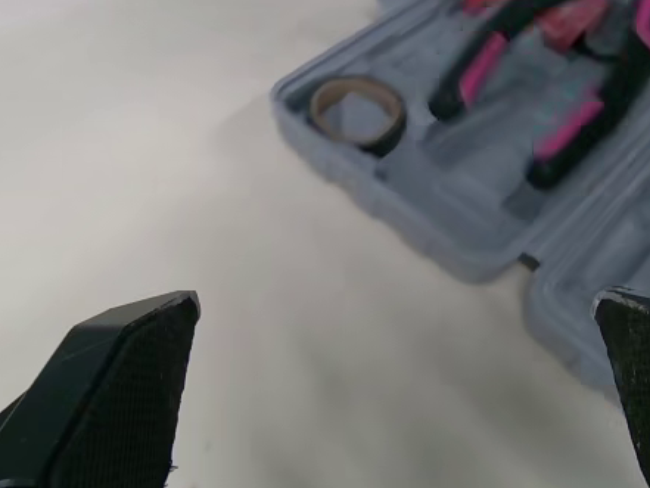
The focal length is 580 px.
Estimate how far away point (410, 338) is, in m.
0.20
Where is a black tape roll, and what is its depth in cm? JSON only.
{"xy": [330, 93], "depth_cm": 24.9}
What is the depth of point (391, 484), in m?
0.17
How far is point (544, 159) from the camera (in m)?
0.18
